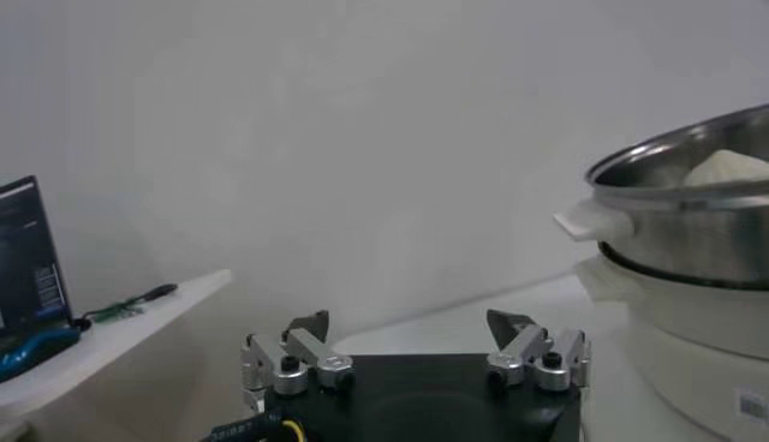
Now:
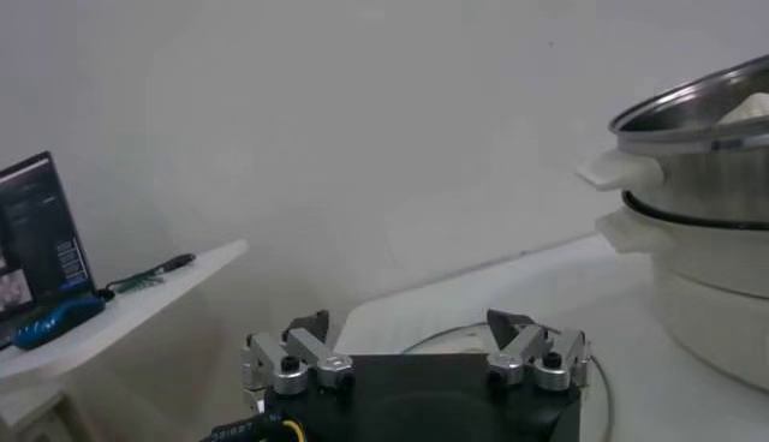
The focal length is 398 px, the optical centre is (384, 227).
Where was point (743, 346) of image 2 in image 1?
[712, 397]
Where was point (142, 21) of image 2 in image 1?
[138, 51]
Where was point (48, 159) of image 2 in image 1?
[33, 183]
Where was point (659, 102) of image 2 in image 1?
[632, 153]
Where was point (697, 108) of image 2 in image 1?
[667, 160]
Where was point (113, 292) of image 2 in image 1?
[90, 322]
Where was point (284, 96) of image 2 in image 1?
[275, 129]
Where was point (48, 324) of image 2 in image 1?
[19, 357]
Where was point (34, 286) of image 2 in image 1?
[7, 313]
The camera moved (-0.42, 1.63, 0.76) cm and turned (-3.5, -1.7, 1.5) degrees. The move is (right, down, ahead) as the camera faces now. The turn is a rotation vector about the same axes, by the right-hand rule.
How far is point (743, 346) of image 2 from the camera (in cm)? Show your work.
In image 1: (712, 397)
Lens distortion: small
Without the rotation = (712, 397) rotated by (3.5, 1.7, -1.5) degrees = (728, 364)
Parallax in y = 364 - 346 = 18 px
Pixels from centre = 364 - 227 = 137 px
Depth = (focal length * move down - pixels from centre * move ahead) / parallax = (398 * 1.63 - 137 * 0.76) / 18 = (648.74 - 104.12) / 18 = 544.62 / 18 = 30.3 cm
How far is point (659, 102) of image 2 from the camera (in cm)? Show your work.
In image 1: (632, 153)
Lens distortion: small
Without the rotation = (632, 153) rotated by (3.5, 1.7, -1.5) degrees = (650, 119)
Parallax in y = 119 - 102 = 17 px
Pixels from centre = 119 - 227 = -108 px
Depth = (focal length * move down - pixels from centre * move ahead) / parallax = (398 * 1.63 - (-108) * 0.76) / 17 = (648.74 - (-82.08)) / 17 = 730.82 / 17 = 43.0 cm
